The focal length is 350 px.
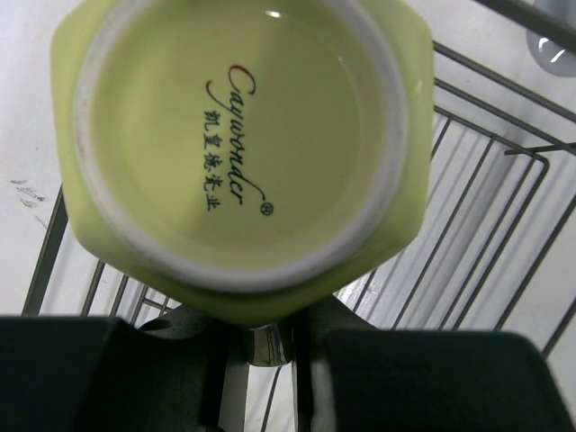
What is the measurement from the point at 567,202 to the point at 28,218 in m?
0.389

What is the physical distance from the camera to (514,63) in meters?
0.231

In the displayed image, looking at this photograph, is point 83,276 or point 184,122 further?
point 83,276

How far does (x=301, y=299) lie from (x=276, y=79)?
0.156ft

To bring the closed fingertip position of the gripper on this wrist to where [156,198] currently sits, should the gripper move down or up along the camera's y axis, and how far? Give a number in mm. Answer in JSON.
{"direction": "up", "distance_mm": 22}

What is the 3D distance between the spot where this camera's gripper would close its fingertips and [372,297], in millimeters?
141

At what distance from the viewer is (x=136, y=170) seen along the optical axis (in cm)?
7.2

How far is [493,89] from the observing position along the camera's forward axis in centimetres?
23.4

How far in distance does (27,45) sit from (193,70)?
0.231m

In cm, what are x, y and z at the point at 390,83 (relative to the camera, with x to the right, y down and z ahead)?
(2.2, -2.8, 7.3)

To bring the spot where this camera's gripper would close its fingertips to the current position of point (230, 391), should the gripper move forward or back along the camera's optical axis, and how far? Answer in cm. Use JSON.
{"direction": "back", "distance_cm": 7.3}

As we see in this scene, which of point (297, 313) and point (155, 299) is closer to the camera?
point (297, 313)

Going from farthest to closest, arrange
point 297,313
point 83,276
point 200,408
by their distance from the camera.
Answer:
point 83,276, point 297,313, point 200,408

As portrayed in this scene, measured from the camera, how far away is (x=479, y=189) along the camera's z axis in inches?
9.76

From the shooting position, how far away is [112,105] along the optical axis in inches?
2.77

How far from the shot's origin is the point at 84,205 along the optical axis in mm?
67

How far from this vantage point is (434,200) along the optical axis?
24.9 centimetres

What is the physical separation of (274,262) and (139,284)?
223mm

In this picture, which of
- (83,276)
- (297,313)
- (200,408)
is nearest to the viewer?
(200,408)

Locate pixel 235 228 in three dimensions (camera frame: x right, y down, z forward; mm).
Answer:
(-11, 2, 74)

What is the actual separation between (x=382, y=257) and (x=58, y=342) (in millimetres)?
64

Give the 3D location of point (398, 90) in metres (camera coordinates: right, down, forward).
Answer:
(0.023, -0.027, 0.073)

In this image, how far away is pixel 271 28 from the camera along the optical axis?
0.240ft

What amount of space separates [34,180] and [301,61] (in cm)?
25.0

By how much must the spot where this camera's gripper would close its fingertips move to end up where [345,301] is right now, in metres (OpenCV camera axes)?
(0.050, 0.045, 0.115)

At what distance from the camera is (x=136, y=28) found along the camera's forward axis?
6.9 centimetres
